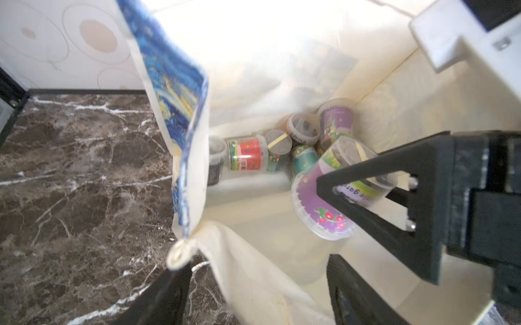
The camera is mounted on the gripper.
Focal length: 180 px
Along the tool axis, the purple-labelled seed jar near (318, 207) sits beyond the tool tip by 6 centimetres.
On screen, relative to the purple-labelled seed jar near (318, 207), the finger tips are lower.
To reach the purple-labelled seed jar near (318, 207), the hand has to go right.
